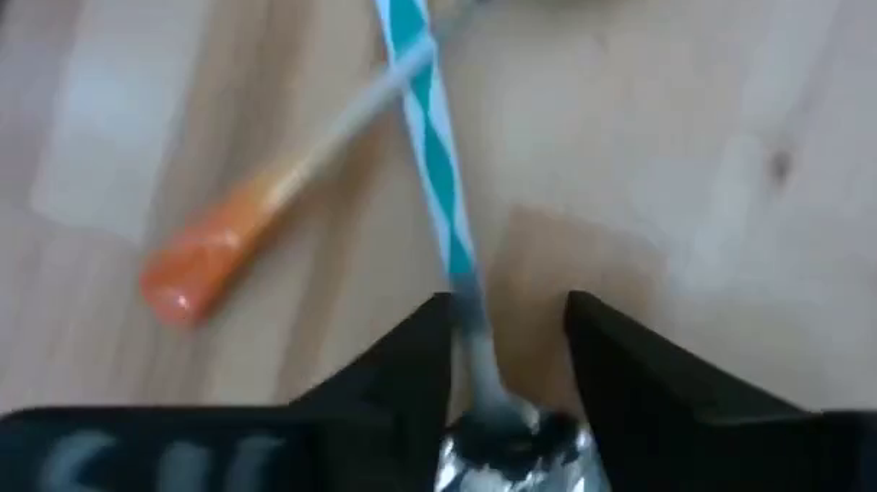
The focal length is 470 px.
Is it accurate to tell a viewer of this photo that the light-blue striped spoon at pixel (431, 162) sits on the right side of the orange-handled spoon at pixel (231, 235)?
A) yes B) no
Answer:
A) yes
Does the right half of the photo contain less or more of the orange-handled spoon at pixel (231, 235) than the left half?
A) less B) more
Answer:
A) less
